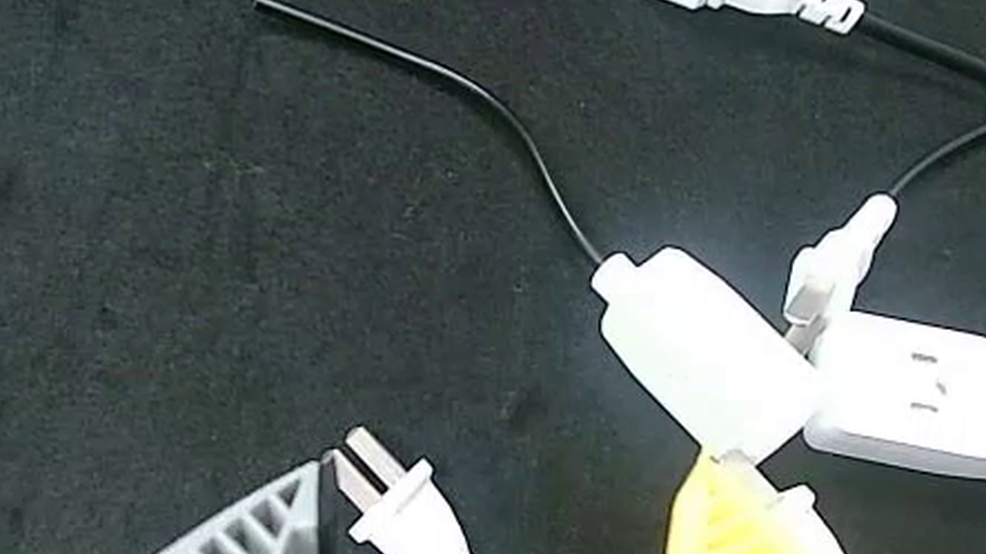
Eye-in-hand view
If a banner gradually covered the image from the top down, which of the outlet sockets or the small two-prong plug at column 412, row 521 would be hidden first?
=> The outlet sockets.
Which way should the gripper drift, left or right, to bump into the outlet sockets?
=> Right.
If this photo were printed and then turned round through a half circle, which side would the outlet sockets be on, right or left?
=> Left.
Which way should the bulkier white plug at column 699, row 350 be pushed to move it toward the nearest side edge of the photo, right or left?
=> Right.
Which direction, as seen by the camera, would carry the small two-prong plug at column 412, row 521 toward the bulkier white plug at column 699, row 350 rather than away from it: right or left?
=> Right.
